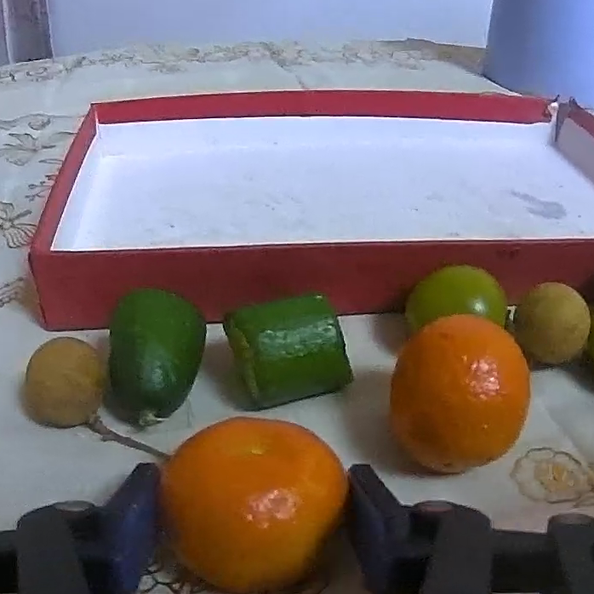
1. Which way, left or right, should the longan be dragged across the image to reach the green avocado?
right
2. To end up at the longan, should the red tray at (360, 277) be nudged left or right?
left
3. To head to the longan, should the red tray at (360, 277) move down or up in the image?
down
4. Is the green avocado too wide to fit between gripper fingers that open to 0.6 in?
yes
